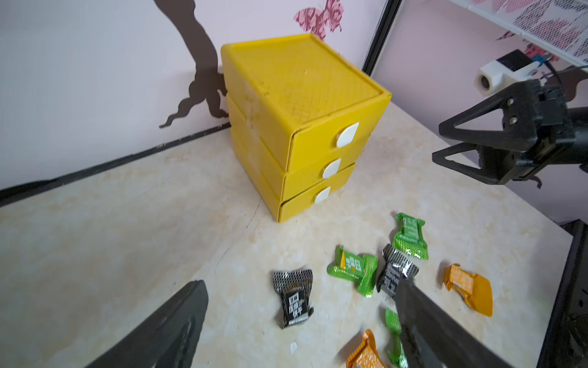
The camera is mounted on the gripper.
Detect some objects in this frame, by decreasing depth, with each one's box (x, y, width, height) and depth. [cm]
green candy wrapper: [393, 213, 36, 47], 41.4 cm
black candy wrapper: [376, 244, 43, 54], 37.8 cm
orange candy wrapper: [444, 263, 49, 54], 36.9 cm
yellow drawer box: [232, 134, 123, 89], 36.2 cm
green candy wrapper: [327, 246, 51, 51], 35.6 cm
black candy wrapper: [273, 269, 41, 59], 32.8 cm
yellow drawer box: [227, 95, 142, 107], 30.4 cm
green candy wrapper: [385, 309, 23, 59], 29.7 cm
yellow drawer box: [221, 34, 170, 138], 26.6 cm

